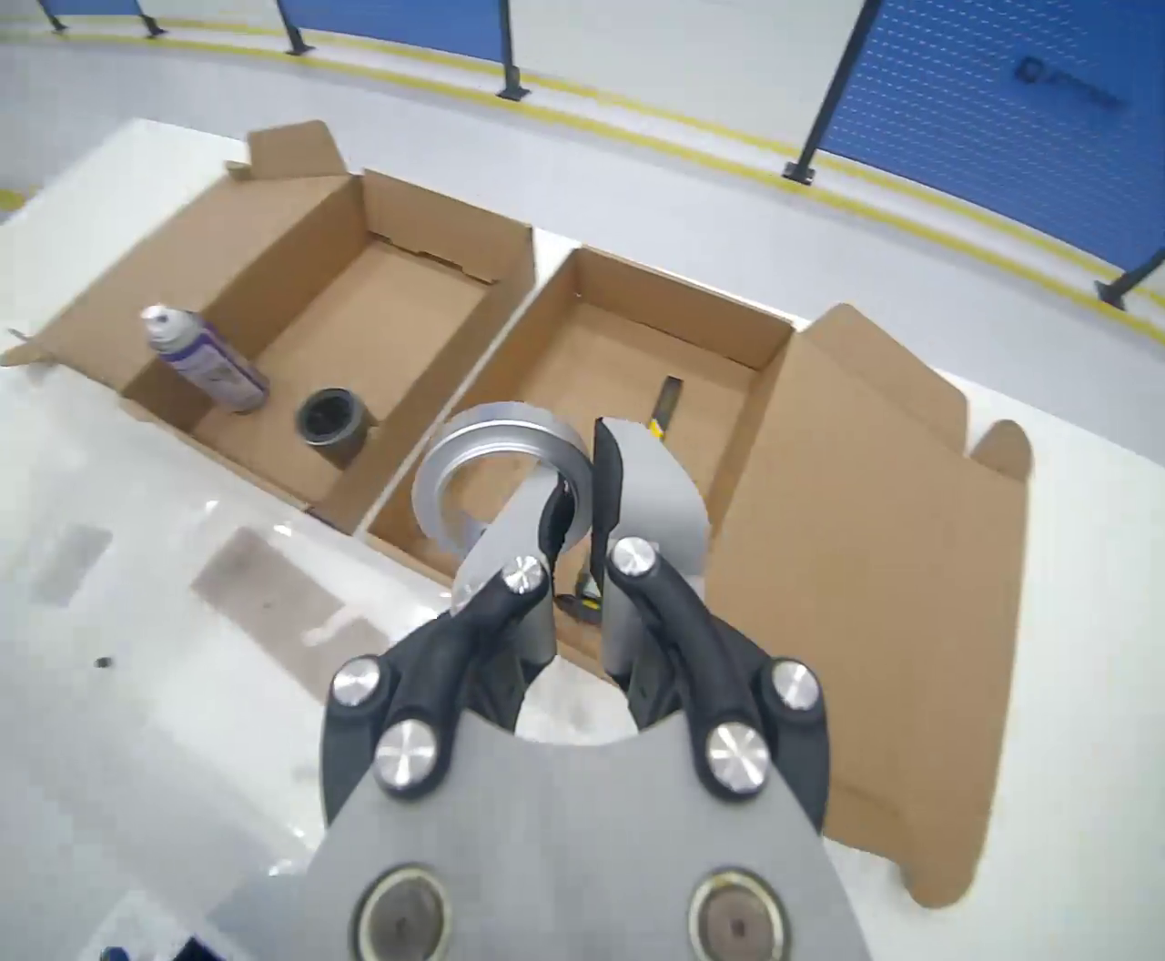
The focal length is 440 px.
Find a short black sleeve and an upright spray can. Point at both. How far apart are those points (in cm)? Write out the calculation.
Short black sleeve: at (332, 424), depth ≈ 33.5 cm
Upright spray can: at (206, 354), depth ≈ 32.9 cm
Difference across the image ≈ 11.7 cm
Depth difference = 33.5 - 32.9 = 0.6 cm
Total distance = √(difference across the image² + depth difference²) = √(11.7² + 0.6²) = 11.7 cm
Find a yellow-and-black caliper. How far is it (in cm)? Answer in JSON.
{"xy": [667, 400], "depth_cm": 40.4}
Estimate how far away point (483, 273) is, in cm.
45.5
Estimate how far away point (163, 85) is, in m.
2.132
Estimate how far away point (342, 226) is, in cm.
45.1
